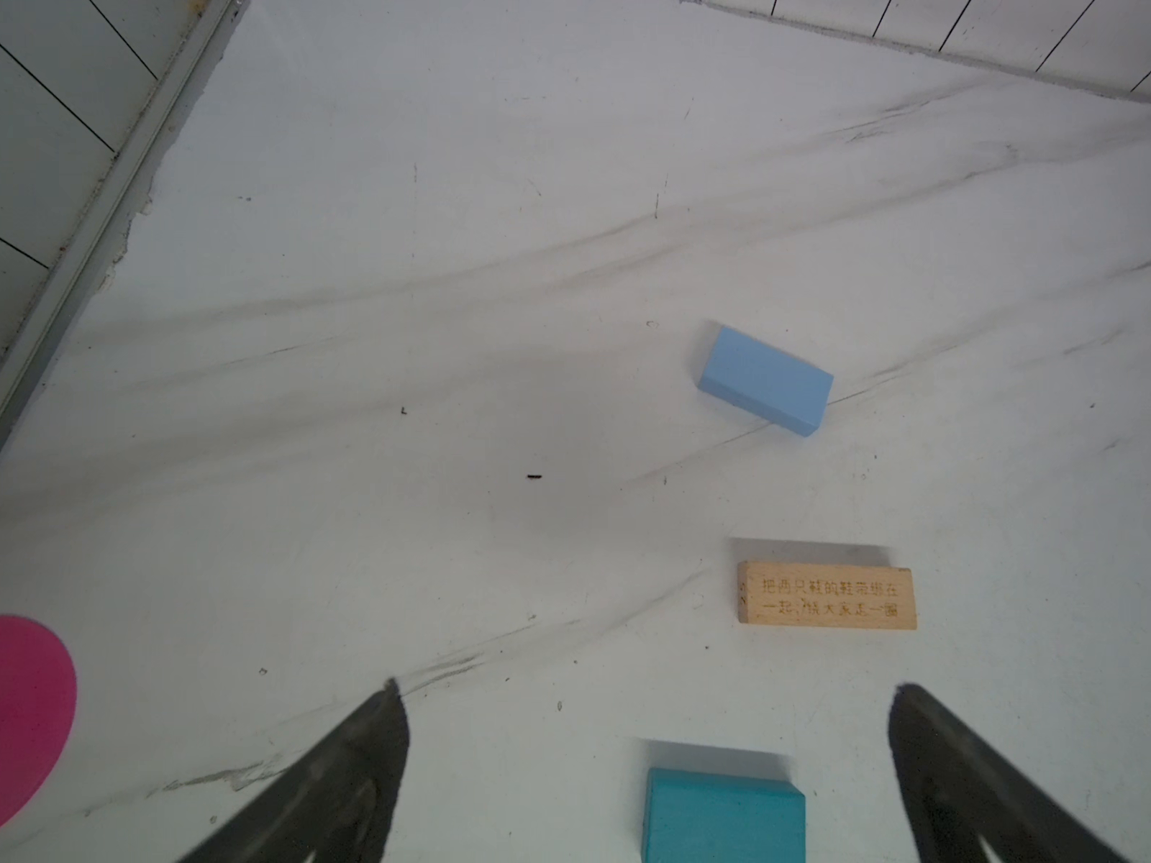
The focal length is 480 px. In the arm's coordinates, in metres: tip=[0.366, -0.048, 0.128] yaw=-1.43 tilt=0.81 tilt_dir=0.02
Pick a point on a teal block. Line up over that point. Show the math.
Teal block: pixel (724, 814)
Spot straight below the gripper: (592, 653)
Gap right in the picture ≈ 0.050 m
Gap up in the picture ≈ -0.052 m
Picture right, in the arm's axes = (cos(yaw), sin(yaw)) = (cos(-1.43), sin(-1.43)) = (0.140, -0.990)
Picture up, in the arm's axes = (-sin(yaw), cos(yaw)) = (0.990, 0.140)
Move = gap right · picture right + gap up · picture up = 0.050 · (0.140, -0.990) + (-0.052) · (0.990, 0.140) = (-0.044, -0.057) m
Target = tip + move = (0.366, -0.048) + (-0.044, -0.057) = (0.322, -0.105) m
Length of the move = √((-0.044)² + (-0.057)²) = 0.072 m
Lined up already (within 0.02 m)? 0.072 ≥ 0.02, so no
